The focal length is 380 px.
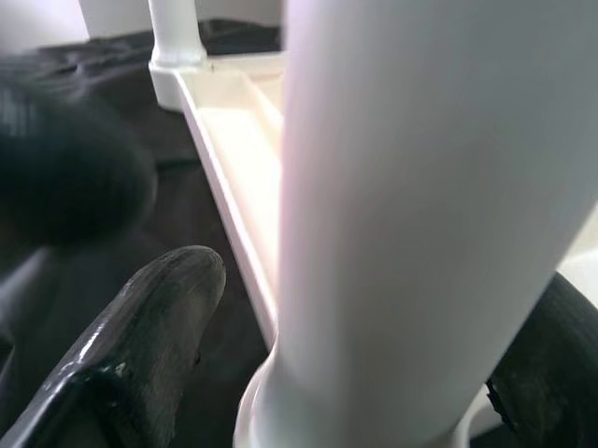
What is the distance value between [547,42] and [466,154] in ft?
0.04

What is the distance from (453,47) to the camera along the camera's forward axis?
0.04 m

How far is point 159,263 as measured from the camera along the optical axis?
0.08 meters

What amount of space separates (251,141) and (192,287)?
0.19m

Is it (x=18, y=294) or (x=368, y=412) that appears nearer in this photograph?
(x=368, y=412)

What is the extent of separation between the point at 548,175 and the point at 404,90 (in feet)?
0.07

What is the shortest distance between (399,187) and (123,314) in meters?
0.05

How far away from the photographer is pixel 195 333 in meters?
0.08

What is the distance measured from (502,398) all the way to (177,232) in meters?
0.17

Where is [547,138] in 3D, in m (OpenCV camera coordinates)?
(0.028, -0.009, 0.042)

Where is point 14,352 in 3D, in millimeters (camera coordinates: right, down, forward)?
(-102, 48, 136)

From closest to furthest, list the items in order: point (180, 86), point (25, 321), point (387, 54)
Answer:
point (387, 54) < point (25, 321) < point (180, 86)

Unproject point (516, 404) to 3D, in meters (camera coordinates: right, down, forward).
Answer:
(0.040, 0.034, 0.069)

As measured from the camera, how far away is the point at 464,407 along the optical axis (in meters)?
0.07

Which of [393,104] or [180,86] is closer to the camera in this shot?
[393,104]

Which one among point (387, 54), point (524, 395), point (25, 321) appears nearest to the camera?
point (387, 54)

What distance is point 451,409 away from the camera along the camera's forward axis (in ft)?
0.22

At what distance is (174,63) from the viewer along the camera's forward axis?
31.3cm

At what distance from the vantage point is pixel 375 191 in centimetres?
4.9

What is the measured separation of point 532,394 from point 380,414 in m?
0.03

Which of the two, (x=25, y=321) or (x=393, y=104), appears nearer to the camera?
(x=393, y=104)

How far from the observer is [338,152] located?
0.05 m

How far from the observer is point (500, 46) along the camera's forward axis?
0.04 m
